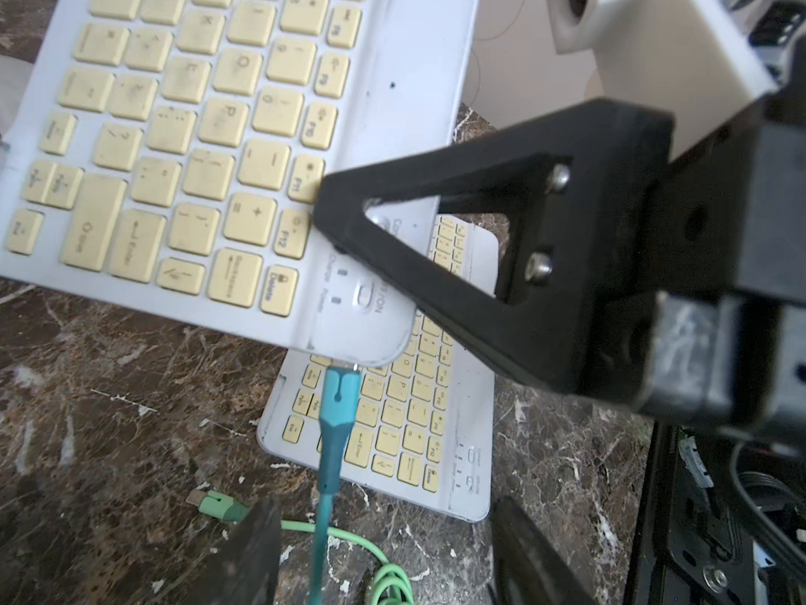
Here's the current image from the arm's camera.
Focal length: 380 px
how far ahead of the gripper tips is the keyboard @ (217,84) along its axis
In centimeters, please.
7.5cm
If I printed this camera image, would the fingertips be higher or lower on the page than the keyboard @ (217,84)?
lower
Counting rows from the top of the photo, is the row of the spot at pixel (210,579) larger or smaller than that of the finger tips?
larger
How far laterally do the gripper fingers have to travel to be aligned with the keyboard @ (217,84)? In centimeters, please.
left 5.3cm
